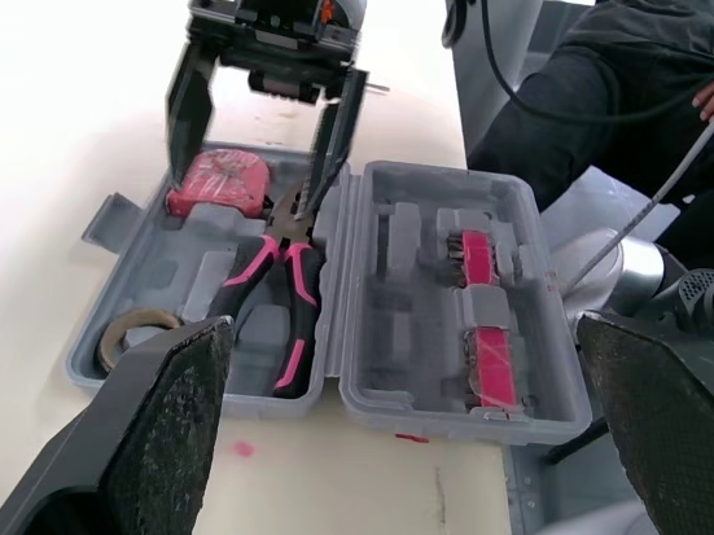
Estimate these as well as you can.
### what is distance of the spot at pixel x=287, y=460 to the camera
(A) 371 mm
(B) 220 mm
(B)

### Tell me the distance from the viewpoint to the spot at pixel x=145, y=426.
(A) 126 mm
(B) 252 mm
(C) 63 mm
(C)

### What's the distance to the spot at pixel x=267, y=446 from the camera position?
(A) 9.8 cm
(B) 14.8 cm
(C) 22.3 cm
(C)

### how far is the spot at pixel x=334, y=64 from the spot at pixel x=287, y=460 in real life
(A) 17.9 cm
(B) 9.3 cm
(A)

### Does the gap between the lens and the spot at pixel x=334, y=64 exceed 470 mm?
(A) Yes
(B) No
(B)

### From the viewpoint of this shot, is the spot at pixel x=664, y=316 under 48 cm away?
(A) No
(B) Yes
(B)

